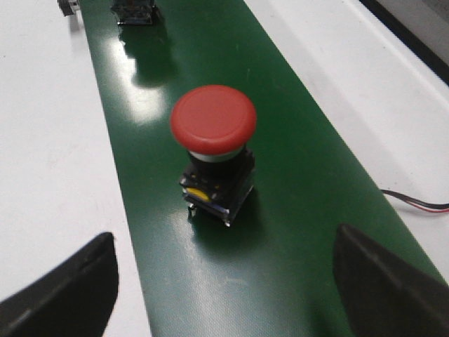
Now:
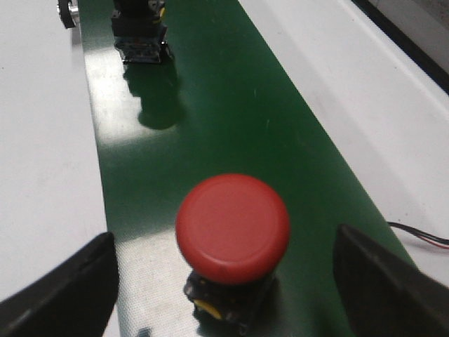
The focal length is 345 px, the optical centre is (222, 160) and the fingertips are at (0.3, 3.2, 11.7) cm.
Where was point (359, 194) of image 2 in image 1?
[353, 165]
